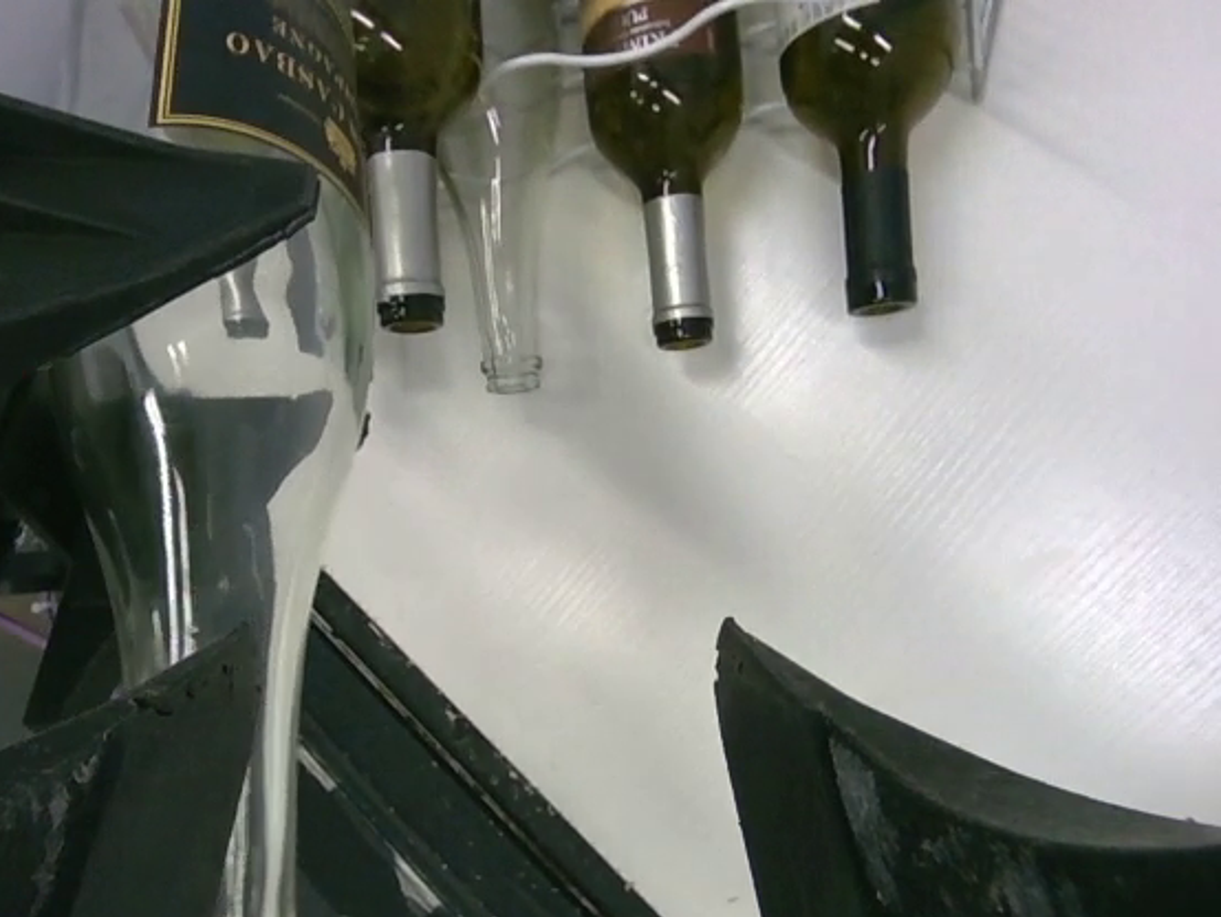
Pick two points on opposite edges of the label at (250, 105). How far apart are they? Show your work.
True size ≈ 5.2 cm
Edge pixels: (153, 105), (355, 105)
Size in pixels = 355 - 153 = 202 px
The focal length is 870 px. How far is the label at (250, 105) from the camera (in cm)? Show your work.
Depth = focal length × true size / size in pixels = 870 × 5.2 / 202 = 22.4 cm
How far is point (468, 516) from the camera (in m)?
0.505
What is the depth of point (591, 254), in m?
0.473
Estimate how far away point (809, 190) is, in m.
0.429
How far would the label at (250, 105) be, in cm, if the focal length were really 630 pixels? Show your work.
Depth = focal length × true size / size in pixels = 630 × 5.2 / 202 = 16.2 cm
